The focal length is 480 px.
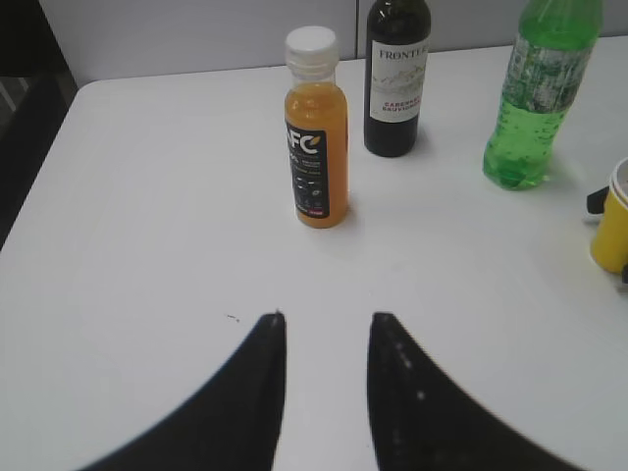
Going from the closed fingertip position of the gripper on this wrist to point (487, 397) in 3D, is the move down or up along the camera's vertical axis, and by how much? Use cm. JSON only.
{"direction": "down", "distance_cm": 9.6}

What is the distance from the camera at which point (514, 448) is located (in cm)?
6.6

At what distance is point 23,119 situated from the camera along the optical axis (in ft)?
2.054

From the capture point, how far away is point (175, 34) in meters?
0.635

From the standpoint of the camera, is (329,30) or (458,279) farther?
(458,279)

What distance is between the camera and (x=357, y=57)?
69.3cm

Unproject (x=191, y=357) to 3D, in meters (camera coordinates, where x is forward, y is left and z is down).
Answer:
(0.382, 0.099, 0.107)

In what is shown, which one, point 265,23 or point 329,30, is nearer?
point 329,30

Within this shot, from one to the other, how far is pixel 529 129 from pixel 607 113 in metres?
0.229

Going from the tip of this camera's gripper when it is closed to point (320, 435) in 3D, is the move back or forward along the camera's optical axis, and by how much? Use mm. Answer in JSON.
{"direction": "forward", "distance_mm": 219}

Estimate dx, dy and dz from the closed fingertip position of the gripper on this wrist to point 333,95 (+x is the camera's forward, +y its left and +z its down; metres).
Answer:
(0.252, -0.010, -0.130)

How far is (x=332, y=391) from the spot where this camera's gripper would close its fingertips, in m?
0.258

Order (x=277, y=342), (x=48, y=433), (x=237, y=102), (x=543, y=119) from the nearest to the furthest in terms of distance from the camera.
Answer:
1. (x=277, y=342)
2. (x=48, y=433)
3. (x=543, y=119)
4. (x=237, y=102)

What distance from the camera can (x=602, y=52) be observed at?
0.689m

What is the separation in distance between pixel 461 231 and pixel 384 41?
0.191m

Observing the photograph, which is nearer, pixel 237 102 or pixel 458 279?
pixel 458 279

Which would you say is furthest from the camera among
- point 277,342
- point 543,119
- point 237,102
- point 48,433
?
point 237,102

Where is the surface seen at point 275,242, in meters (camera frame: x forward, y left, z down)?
(0.462, 0.040, 0.020)

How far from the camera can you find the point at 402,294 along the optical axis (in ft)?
1.367

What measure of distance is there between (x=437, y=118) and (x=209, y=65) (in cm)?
32.0

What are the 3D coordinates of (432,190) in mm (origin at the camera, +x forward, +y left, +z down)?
(506, -121, -32)

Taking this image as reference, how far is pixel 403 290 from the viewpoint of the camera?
1.378 feet

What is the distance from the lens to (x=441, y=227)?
1.543ft

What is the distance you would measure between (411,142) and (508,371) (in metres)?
0.267

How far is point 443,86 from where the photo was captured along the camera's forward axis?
641 mm

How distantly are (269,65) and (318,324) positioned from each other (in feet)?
1.386

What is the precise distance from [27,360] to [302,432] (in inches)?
8.86
